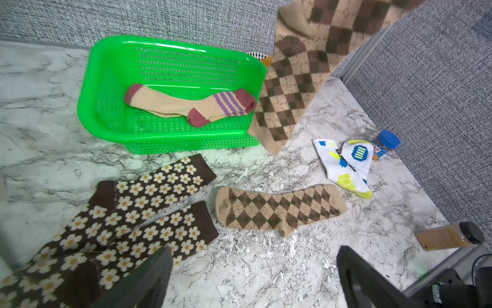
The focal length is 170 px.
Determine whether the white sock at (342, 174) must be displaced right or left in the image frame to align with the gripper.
left
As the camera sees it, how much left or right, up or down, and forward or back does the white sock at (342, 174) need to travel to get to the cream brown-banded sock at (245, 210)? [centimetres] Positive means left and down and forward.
25.4, 5.4, -11.5
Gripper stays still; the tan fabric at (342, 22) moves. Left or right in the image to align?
left
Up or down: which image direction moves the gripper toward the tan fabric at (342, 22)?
up
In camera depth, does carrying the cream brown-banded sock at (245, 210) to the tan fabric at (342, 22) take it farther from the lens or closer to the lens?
closer
